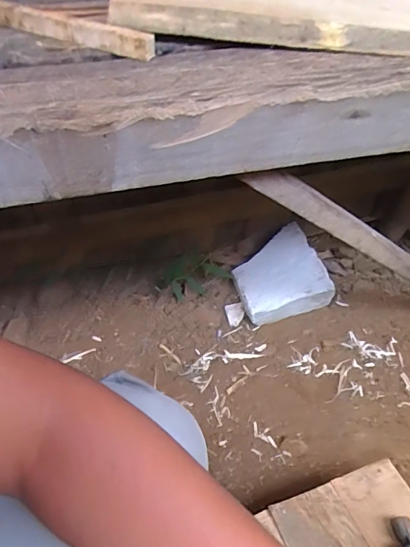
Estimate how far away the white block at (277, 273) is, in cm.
105.7
